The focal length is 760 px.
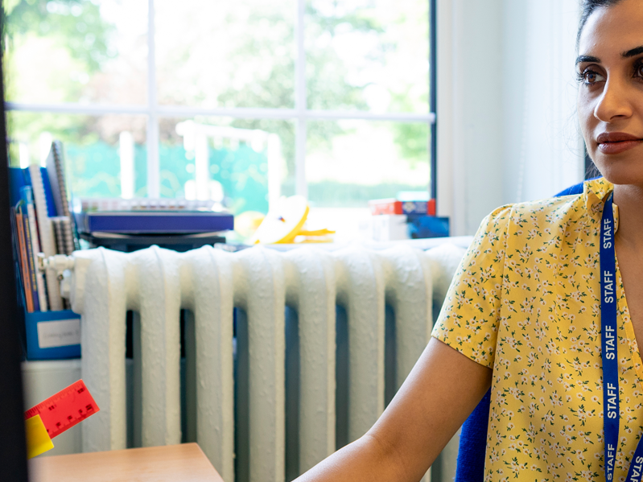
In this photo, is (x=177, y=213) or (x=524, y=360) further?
(x=177, y=213)

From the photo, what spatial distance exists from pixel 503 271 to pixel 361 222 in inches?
27.9

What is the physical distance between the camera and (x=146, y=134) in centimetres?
152

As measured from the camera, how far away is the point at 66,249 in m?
1.21

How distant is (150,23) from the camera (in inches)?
58.8

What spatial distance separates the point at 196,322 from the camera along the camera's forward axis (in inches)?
47.9

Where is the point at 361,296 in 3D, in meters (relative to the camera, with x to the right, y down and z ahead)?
(0.07, 0.09, 1.27)

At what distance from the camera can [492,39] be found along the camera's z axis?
162 centimetres

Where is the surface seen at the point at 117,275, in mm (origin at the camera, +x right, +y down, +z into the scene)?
(-297, 51, 1139)

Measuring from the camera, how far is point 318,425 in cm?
127

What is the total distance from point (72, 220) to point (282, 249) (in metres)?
0.34

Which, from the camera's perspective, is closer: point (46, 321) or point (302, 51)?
point (46, 321)

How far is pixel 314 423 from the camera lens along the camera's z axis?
4.18 ft

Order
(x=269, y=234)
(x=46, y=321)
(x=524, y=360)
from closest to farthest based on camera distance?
(x=524, y=360), (x=46, y=321), (x=269, y=234)

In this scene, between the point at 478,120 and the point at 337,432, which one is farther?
the point at 478,120

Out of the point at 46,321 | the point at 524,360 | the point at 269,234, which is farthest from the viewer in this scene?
the point at 269,234

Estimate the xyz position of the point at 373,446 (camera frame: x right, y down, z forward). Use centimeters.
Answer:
(5, 21, 79)

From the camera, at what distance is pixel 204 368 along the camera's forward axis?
122 cm

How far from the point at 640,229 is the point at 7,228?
69cm

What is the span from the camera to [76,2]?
1508mm

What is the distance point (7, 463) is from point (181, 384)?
1055 millimetres

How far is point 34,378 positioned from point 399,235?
0.72m

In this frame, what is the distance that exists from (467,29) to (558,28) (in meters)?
0.20
